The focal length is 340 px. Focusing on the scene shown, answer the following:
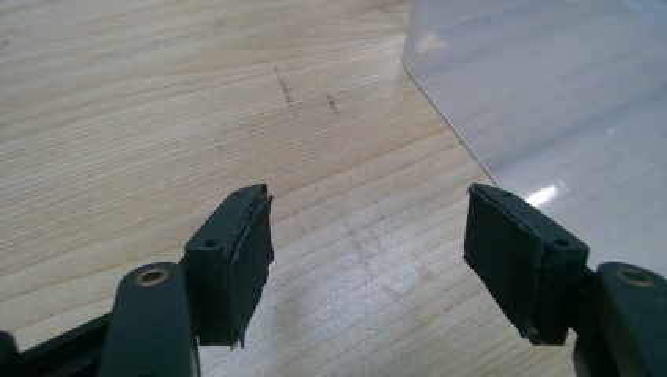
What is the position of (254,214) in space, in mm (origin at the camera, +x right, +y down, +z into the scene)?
(-20, 7, 86)

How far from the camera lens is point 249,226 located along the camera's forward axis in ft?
0.269

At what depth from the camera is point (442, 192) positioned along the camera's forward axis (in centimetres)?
15.9

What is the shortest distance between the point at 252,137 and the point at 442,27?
14.2cm

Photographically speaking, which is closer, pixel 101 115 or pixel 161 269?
pixel 161 269

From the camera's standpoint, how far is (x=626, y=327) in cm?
5.0

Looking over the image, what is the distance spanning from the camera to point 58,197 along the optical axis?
6.25 inches

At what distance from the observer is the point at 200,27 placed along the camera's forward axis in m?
0.219

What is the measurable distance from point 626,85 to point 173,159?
0.821ft

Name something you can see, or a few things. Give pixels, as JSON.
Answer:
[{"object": "clear bin", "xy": [551, 95]}]

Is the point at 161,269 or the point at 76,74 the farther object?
the point at 76,74

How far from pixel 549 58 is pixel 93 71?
0.890 feet

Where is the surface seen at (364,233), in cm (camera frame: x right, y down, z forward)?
(1.3, 2.0, 15.0)

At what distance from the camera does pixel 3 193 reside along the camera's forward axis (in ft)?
0.522

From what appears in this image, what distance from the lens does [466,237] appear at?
101 mm

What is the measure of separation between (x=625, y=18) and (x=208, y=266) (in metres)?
0.294

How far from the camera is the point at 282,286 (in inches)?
5.45

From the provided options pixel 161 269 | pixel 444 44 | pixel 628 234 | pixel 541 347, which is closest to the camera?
pixel 161 269
